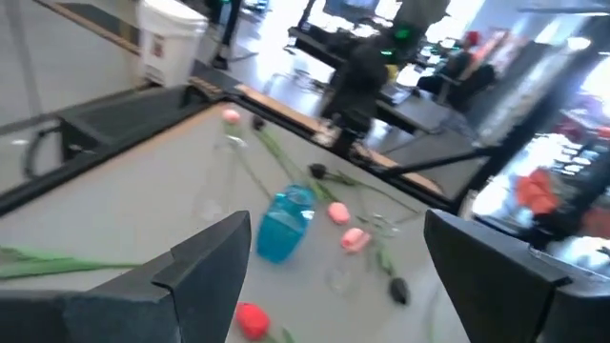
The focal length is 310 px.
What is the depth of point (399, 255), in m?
0.64
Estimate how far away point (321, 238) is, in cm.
58.9
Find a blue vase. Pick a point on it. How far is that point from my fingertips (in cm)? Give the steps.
Where the fingertips would meet: pixel (336, 228), depth ≈ 11.0 cm
Blue vase: pixel (289, 215), depth ≈ 44.4 cm
Ahead = object depth - fingertip depth = 44.4 - 11.0 = 33.4 cm
Right of the fingertips ≈ -3.6 cm
Down from the fingertips ≈ 4.0 cm
Total distance = √(ahead² + right² + down²) = √(33.4² + (-3.6)² + 4.0²) = 33.8 cm
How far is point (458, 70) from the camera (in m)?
3.54
